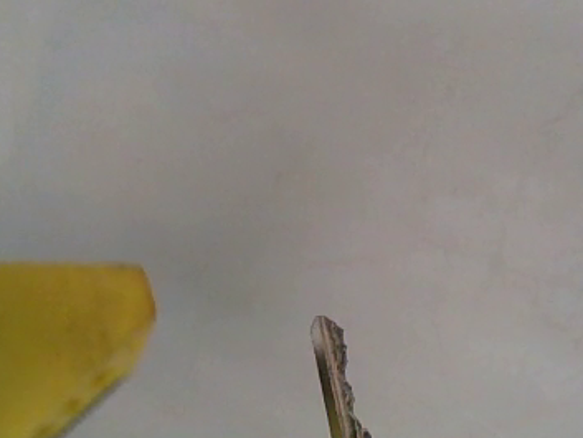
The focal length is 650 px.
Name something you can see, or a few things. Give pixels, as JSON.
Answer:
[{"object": "key", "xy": [336, 382]}]

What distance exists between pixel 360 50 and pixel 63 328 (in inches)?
6.37

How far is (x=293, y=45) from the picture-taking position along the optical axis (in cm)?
29.4

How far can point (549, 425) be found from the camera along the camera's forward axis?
181 mm

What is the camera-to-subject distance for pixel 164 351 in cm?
29.6

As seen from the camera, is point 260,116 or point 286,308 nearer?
point 286,308

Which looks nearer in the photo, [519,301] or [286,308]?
[519,301]

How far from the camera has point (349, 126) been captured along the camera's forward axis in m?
0.262

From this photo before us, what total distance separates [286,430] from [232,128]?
139 mm

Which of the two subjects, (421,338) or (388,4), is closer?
(421,338)

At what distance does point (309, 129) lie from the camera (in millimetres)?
275

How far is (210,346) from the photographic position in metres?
0.279

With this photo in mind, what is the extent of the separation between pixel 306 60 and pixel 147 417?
0.562ft

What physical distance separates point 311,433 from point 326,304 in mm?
48

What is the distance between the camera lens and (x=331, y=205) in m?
0.257

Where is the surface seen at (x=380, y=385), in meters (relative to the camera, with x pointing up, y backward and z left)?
(-0.058, -0.221, -0.031)

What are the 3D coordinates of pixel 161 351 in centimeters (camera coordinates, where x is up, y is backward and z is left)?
(-6.0, -29.8, 5.8)

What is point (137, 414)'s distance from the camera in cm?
29.7
